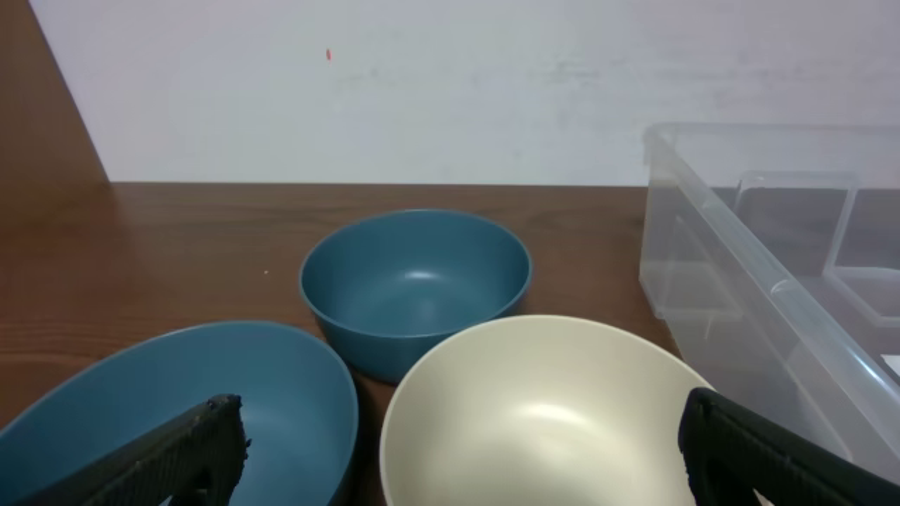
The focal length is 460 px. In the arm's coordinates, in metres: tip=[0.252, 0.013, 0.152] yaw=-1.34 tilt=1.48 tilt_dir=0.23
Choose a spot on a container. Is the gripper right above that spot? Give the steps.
Container: pixel (817, 352)
Spot straight below the gripper: below the image
Offset right in the image ≈ 0.130 m
Offset up in the image ≈ 0.055 m
Image right, in the arm's axes = (cos(yaw), sin(yaw)) = (cos(-1.34), sin(-1.34)) = (0.229, -0.973)
Image up, in the arm's axes = (-sin(yaw), cos(yaw)) = (0.973, 0.229)
Move = offset right × image right + offset up × image up = 0.130 × (0.229, -0.973) + 0.055 × (0.973, 0.229) = (0.083, -0.114) m
Goal = tip + move = (0.252, 0.013) + (0.083, -0.114) = (0.335, -0.101) m
Length of the move = √(0.083² + (-0.114)²) = 0.141 m
Lined up (within 0.02 m)? 0.141 ≥ 0.02, so no
